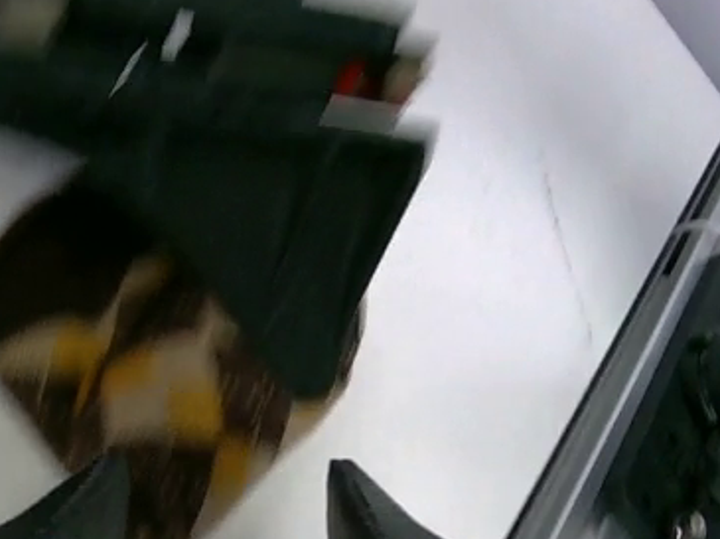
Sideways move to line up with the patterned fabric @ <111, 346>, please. 3.2 cm to the left.
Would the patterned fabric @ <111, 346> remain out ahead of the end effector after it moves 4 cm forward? Yes.
